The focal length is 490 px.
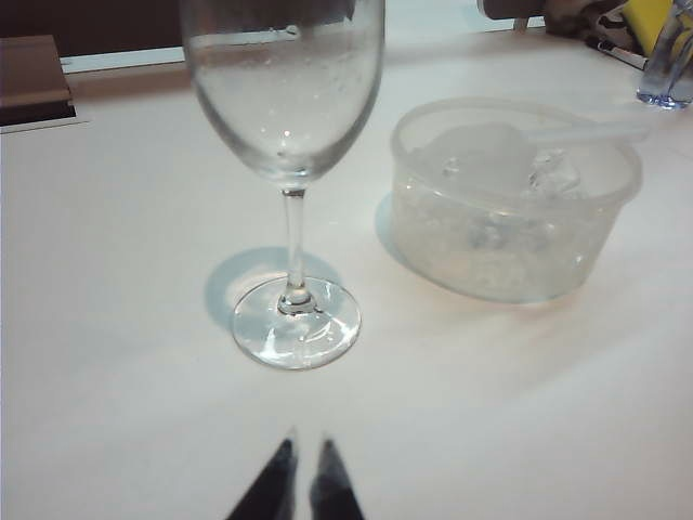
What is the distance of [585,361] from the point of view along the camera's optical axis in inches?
10.62

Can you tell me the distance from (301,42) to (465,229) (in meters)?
0.148

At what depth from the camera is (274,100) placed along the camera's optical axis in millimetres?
186

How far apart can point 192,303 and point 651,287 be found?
0.291 m

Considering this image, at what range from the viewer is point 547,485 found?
0.213m

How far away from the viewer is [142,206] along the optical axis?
36.8cm

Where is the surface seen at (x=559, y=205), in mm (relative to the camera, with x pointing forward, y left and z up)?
(260, -107, 30)

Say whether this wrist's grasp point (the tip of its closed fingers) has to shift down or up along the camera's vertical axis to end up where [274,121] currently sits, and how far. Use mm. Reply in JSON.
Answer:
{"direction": "up", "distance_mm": 92}

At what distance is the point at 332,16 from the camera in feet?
0.567

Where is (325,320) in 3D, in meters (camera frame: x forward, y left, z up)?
(0.279, 0.017, -0.033)

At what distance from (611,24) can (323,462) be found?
31.04 inches

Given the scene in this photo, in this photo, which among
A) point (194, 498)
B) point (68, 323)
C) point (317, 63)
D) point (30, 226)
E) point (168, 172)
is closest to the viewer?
point (317, 63)

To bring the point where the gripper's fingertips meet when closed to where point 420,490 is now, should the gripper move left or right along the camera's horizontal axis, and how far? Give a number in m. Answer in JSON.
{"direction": "right", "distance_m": 0.037}

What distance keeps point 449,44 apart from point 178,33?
0.399 m

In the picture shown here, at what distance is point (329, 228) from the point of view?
0.359 metres

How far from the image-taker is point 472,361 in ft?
0.873

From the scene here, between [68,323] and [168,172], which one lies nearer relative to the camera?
[68,323]

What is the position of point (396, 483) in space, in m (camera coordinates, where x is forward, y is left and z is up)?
(0.210, -0.018, -0.095)

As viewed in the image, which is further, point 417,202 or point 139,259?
point 139,259

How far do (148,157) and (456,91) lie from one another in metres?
0.365

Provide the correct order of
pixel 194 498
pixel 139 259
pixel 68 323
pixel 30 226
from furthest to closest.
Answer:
pixel 30 226 → pixel 139 259 → pixel 68 323 → pixel 194 498

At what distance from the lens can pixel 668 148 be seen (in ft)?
1.633

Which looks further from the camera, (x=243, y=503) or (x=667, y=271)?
(x=667, y=271)

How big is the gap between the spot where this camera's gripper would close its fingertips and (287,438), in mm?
138

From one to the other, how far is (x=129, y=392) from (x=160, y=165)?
0.775 ft

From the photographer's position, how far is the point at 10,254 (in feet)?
1.038

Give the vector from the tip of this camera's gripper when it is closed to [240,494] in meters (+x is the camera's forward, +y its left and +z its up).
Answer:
(0.109, 0.038, -0.058)
